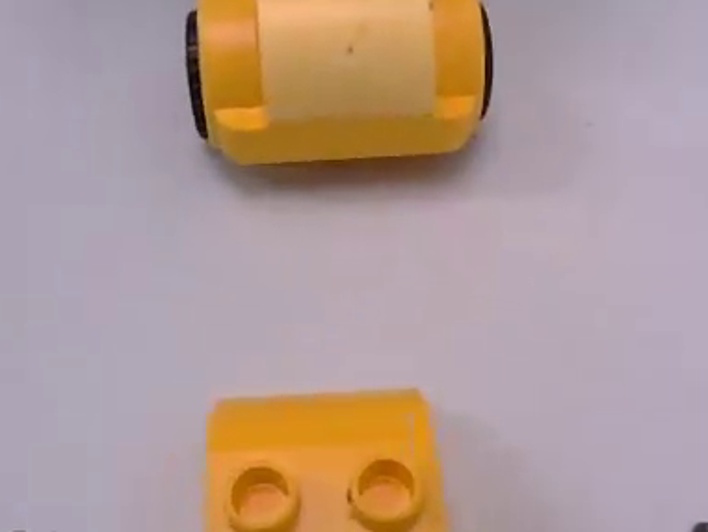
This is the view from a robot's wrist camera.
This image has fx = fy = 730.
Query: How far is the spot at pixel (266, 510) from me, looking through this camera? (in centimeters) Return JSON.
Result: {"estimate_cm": 9.1}
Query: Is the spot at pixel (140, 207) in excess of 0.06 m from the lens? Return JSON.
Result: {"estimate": true}
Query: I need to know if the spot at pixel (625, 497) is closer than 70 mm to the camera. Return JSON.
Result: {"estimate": false}
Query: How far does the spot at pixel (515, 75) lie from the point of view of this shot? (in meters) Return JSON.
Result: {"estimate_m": 0.180}
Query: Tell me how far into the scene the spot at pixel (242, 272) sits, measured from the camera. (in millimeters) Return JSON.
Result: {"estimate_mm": 142}
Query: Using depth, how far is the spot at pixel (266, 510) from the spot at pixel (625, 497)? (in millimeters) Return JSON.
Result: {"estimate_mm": 60}
